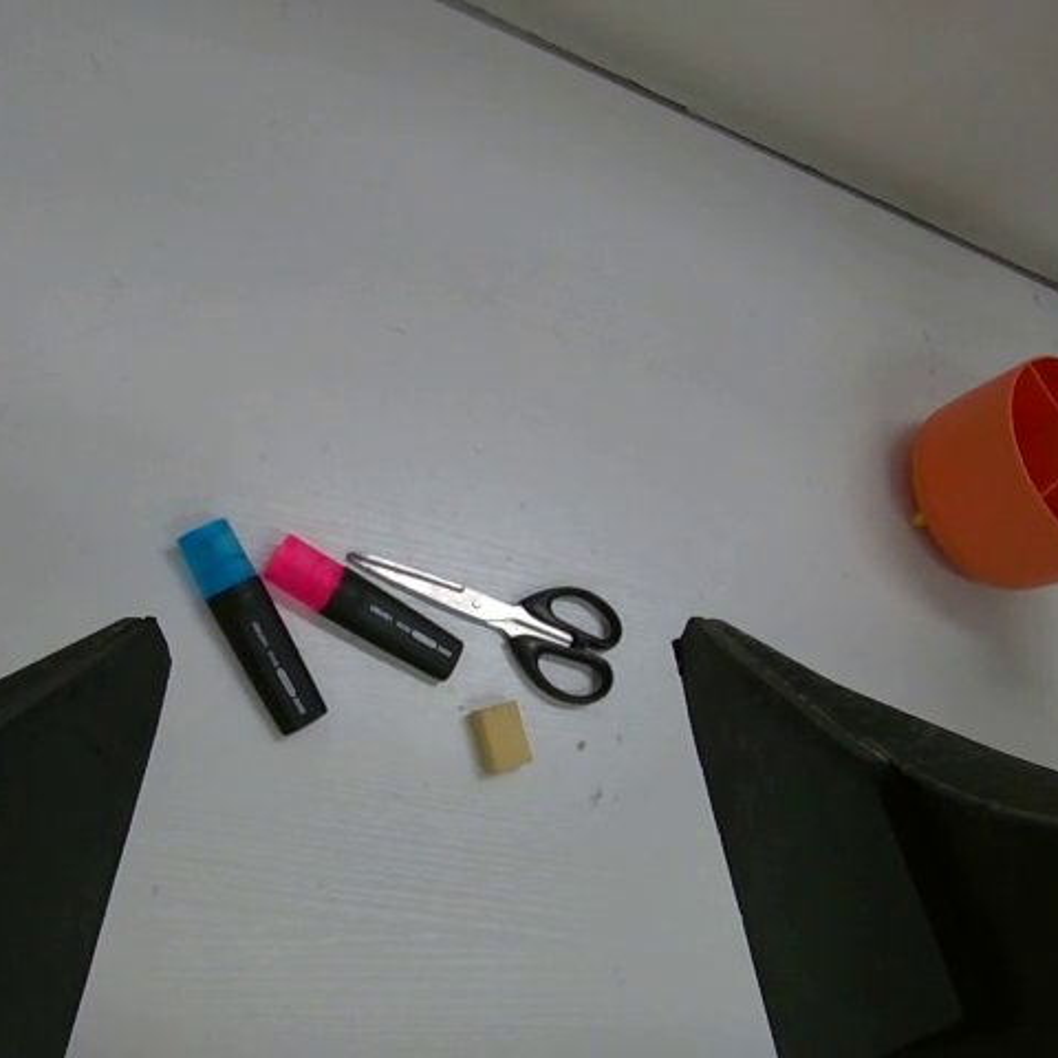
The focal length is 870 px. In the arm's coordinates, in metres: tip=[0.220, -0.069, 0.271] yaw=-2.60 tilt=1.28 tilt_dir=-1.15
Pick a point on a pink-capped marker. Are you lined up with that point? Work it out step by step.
Pink-capped marker: at (314, 578)
Spot straight below the gripper: (219, 780)
Error right in the picture ≈ 0.032 m
Error up in the picture ≈ 0.093 m
Picture right, in the arm's axes = (cos(yaw), sin(yaw)) = (cos(-2.60), sin(-2.60)) = (-0.857, -0.516)
Picture up, in the arm's axes = (-sin(yaw), cos(yaw)) = (0.516, -0.857)
Move = error right × picture right + error up × picture up = 0.032 × (-0.857, -0.516) + 0.093 × (0.516, -0.857) = (0.021, -0.096) m
Goal = tip + move = (0.220, -0.069) + (0.021, -0.096) = (0.241, -0.165) m
Length of the move = √(0.021² + (-0.096)²) = 0.098 m
Lined up (within 0.02 m)? 0.098 ≥ 0.02, so no
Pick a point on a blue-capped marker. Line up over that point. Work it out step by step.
Blue-capped marker: at (236, 596)
Spot straight below the gripper: (219, 780)
Error right in the picture ≈ -0.002 m
Error up in the picture ≈ 0.080 m
Picture right, in the arm's axes = (cos(yaw), sin(yaw)) = (cos(-2.60), sin(-2.60)) = (-0.857, -0.516)
Picture up, in the arm's axes = (-sin(yaw), cos(yaw)) = (0.516, -0.857)
Move = error right × picture right + error up × picture up = -0.002 × (-0.857, -0.516) + 0.080 × (0.516, -0.857) = (0.043, -0.068) m
Goal = tip + move = (0.220, -0.069) + (0.043, -0.068) = (0.263, -0.137) m
Length of the move = √(0.043² + (-0.068)²) = 0.080 m
Lined up to begin with (within 0.02 m)? 0.080 ≥ 0.02, so no
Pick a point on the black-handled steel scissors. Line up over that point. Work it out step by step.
Black-handled steel scissors: at (534, 629)
Spot straight below the gripper: (219, 780)
Error right in the picture ≈ 0.156 m
Error up in the picture ≈ 0.083 m
Picture right, in the arm's axes = (cos(yaw), sin(yaw)) = (cos(-2.60), sin(-2.60)) = (-0.857, -0.516)
Picture up, in the arm's axes = (-sin(yaw), cos(yaw)) = (0.516, -0.857)
Move = error right × picture right + error up × picture up = 0.156 × (-0.857, -0.516) + 0.083 × (0.516, -0.857) = (-0.091, -0.152) m
Goal = tip + move = (0.220, -0.069) + (-0.091, -0.152) = (0.129, -0.221) m
Length of the move = √((-0.091)² + (-0.152)²) = 0.177 m
Lined up to begin with (within 0.02 m)? 0.177 ≥ 0.02, so no
